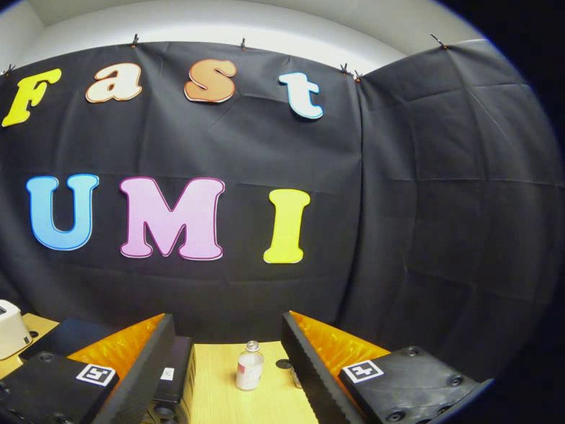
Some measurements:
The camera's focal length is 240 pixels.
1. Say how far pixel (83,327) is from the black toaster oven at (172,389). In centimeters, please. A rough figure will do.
Best guess: 28 centimeters.
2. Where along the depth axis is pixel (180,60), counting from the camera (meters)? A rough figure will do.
Looks like 0.70 meters.
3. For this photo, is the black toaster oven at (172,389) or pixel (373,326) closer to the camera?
The black toaster oven at (172,389).
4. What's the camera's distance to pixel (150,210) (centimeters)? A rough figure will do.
About 69 centimeters.
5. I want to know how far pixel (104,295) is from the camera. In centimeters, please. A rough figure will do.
Approximately 62 centimeters.
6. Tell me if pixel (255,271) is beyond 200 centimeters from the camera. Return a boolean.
False
